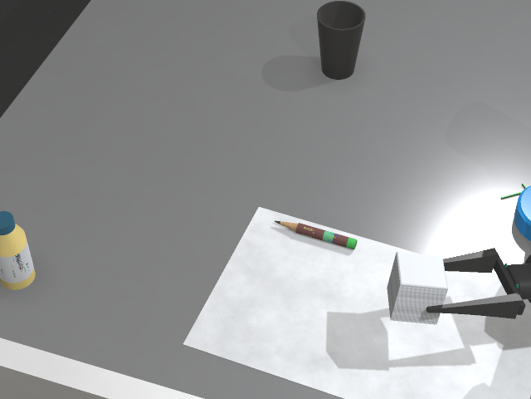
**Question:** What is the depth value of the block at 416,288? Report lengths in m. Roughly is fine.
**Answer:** 1.1 m.

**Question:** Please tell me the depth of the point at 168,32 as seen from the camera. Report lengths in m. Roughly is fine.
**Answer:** 1.8 m.

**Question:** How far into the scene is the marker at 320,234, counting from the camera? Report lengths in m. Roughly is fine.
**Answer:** 1.4 m.

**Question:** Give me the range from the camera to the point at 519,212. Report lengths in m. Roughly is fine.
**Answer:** 1.4 m.

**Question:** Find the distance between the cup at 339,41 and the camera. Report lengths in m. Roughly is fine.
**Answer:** 1.6 m.

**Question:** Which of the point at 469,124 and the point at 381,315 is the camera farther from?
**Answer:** The point at 469,124.

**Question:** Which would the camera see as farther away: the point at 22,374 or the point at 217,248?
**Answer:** The point at 217,248.

